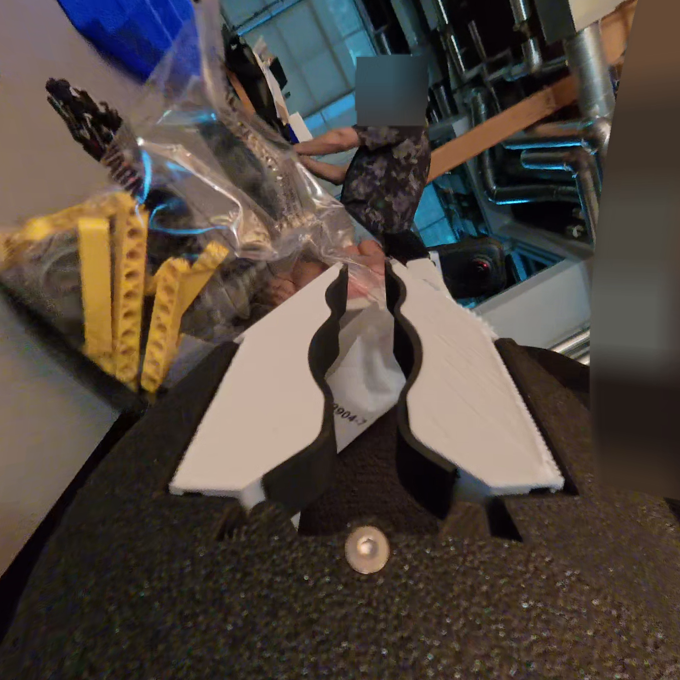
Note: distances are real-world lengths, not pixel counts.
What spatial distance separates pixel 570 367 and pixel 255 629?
1.141ft

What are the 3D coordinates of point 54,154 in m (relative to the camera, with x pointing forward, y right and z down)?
(0.252, -0.181, -0.120)

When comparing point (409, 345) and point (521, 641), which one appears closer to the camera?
point (521, 641)

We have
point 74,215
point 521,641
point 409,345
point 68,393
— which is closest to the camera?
point 521,641

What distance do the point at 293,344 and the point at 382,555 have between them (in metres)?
0.052

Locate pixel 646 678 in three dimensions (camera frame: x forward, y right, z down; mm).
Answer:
(43, 33, 36)

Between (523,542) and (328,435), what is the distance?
3.6cm

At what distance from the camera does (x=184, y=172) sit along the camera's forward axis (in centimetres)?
14.8

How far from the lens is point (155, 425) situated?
7.8 cm

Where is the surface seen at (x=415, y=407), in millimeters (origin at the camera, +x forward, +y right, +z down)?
(78, 16, 13)

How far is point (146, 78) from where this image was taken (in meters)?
0.519

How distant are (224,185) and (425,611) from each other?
0.501 ft

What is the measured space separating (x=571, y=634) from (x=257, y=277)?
5.75 inches

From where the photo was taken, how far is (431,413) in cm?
7.6

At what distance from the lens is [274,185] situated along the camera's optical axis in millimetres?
165

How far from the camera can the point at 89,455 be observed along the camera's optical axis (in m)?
0.178

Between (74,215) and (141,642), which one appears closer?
(141,642)

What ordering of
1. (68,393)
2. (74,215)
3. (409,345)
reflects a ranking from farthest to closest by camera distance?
1. (68,393)
2. (74,215)
3. (409,345)

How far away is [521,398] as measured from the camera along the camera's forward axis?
78 millimetres

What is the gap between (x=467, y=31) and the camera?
3.728 metres

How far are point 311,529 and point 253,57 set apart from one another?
1.786m

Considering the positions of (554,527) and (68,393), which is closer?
(554,527)

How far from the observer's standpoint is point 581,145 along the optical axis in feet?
7.485
